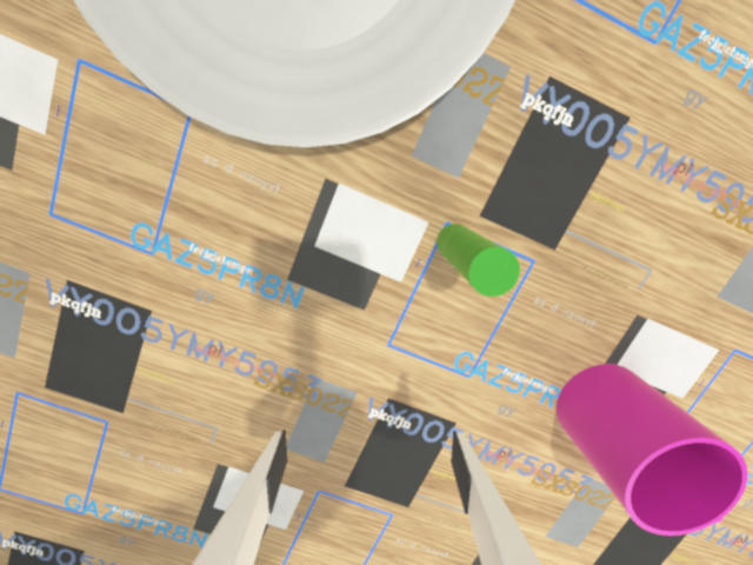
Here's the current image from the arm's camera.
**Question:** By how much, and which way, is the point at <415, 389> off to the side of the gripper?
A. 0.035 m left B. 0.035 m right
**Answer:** B. 0.035 m right

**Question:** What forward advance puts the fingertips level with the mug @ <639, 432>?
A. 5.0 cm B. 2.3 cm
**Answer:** A. 5.0 cm

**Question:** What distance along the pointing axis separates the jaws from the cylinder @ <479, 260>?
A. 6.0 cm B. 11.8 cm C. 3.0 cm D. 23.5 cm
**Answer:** C. 3.0 cm

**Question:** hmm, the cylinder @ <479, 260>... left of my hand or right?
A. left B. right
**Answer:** B. right

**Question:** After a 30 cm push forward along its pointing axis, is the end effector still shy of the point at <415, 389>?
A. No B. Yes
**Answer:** A. No

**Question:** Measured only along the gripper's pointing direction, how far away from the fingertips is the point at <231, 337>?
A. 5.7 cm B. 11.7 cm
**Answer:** B. 11.7 cm

